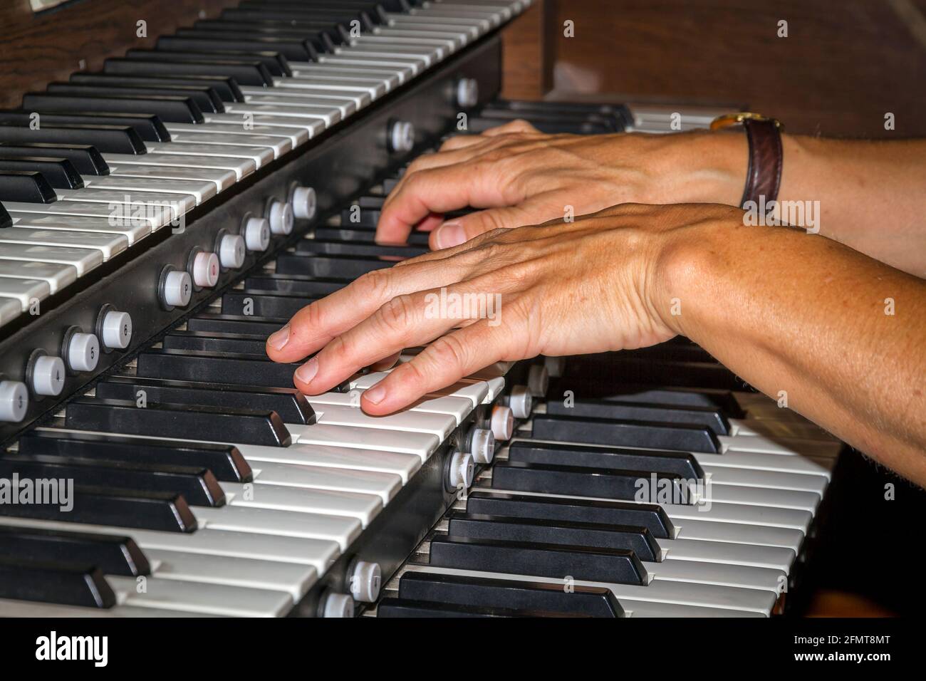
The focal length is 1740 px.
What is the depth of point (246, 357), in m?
0.696
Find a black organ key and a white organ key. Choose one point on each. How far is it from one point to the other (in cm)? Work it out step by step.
Black organ key: at (139, 451), depth ~ 63.0 cm
White organ key: at (337, 459), depth ~ 63.8 cm
Gap in the image plane ~ 7.1 cm
Depth gap = 63.8 - 63.0 = 0.8 cm
Straight-line distance = sqrt(gap in the image plane**2 + depth gap**2) = sqrt(7.1**2 + 0.8**2) = 7.1 cm
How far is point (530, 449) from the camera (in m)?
0.757
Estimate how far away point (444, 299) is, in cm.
67.6
